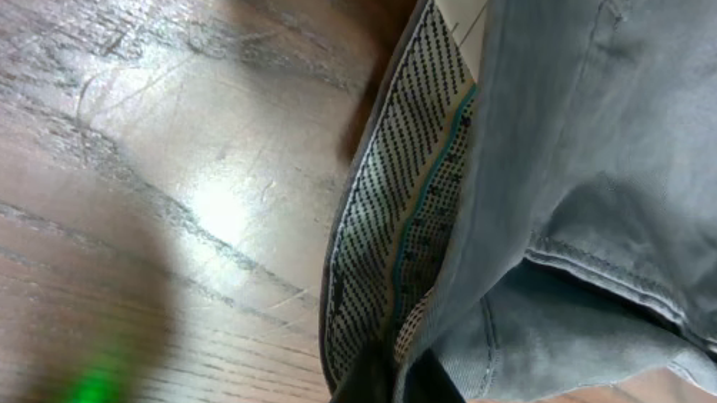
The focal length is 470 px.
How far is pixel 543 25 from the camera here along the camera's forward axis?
0.111m

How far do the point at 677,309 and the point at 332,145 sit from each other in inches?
6.26

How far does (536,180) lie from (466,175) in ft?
0.090

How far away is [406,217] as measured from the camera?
120 millimetres

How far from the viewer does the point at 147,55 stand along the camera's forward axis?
0.108 meters

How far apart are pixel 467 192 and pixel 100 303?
0.378 feet

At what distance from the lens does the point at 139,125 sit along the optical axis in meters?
0.117

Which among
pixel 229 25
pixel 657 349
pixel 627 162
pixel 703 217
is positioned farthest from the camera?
pixel 657 349

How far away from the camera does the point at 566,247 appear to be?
0.151 metres

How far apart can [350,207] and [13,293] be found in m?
0.102

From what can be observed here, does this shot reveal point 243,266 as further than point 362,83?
Yes

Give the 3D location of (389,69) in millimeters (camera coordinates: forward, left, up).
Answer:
(113, -8, 32)

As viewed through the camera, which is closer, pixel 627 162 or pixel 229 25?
pixel 229 25

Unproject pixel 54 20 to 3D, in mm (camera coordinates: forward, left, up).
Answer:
(102, 63, 38)

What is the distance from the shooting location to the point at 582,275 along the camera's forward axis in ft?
0.517

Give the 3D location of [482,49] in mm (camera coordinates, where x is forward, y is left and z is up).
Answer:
(108, -29, 36)

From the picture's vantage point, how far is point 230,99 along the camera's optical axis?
11.7 centimetres

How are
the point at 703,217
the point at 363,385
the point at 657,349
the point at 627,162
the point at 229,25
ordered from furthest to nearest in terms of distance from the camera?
the point at 657,349 → the point at 703,217 → the point at 627,162 → the point at 229,25 → the point at 363,385

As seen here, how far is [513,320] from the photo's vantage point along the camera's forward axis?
0.154 m

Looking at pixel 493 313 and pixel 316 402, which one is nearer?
pixel 493 313

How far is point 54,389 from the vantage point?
16.5 centimetres

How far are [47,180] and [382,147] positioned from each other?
84 mm

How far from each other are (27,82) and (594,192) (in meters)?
0.157
